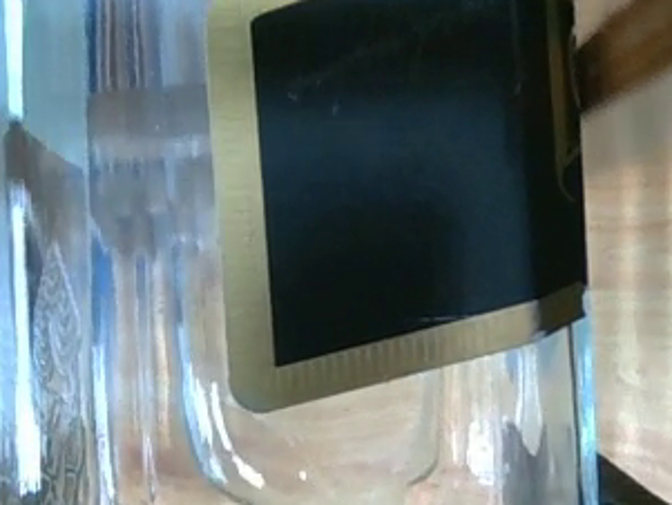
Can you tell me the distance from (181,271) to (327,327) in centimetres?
1.5

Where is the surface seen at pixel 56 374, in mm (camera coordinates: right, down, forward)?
(-27, 12, 92)

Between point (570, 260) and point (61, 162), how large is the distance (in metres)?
0.049

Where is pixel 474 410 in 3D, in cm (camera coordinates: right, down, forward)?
(1.3, 1.5, 9.0)

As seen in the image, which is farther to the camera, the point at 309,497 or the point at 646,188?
the point at 646,188

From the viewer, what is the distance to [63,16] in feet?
0.300

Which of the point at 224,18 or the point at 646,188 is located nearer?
the point at 224,18

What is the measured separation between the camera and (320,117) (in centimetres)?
8.8

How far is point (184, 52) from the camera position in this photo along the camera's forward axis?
0.294ft

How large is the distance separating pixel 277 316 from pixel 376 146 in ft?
0.059

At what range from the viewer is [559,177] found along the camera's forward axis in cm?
8.9

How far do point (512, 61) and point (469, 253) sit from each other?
17 mm

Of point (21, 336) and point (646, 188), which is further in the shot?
point (646, 188)

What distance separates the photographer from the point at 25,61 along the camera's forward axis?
0.302 ft

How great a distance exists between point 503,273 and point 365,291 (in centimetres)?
1.3

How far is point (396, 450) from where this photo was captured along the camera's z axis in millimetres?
89

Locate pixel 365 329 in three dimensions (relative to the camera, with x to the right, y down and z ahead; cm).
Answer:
(0.3, 0.7, 8.8)

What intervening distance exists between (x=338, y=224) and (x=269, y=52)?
17 mm

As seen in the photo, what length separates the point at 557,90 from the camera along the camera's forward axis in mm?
89

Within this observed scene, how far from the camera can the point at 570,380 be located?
9.4 cm

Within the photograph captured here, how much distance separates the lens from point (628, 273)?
9.70 inches
